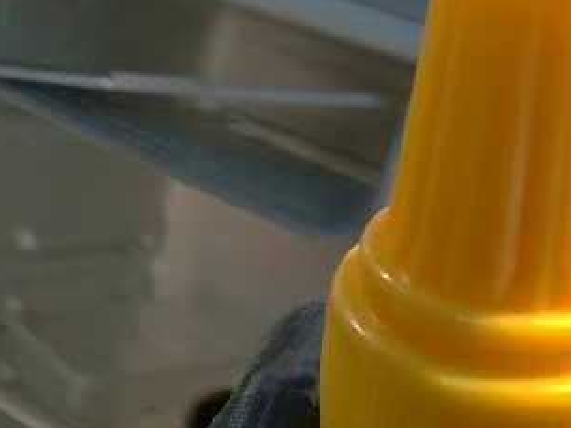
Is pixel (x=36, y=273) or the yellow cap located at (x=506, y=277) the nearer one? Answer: the yellow cap located at (x=506, y=277)
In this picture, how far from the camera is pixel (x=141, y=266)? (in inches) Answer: 29.7 inches
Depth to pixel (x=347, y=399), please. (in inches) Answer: 2.4 inches
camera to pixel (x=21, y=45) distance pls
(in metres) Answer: 0.566 metres
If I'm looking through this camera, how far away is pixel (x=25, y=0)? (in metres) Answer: 0.563 metres
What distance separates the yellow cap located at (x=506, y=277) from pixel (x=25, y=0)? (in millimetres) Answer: 563 millimetres
